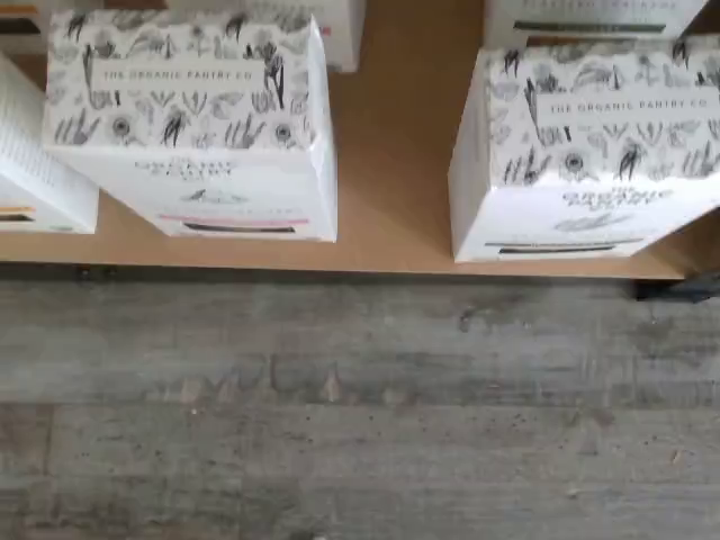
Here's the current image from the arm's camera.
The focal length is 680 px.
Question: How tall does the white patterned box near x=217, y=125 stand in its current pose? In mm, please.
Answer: Approximately 188 mm

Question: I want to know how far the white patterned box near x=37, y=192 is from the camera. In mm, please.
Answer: Approximately 398 mm

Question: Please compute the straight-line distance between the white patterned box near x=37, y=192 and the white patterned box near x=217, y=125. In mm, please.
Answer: Approximately 162 mm

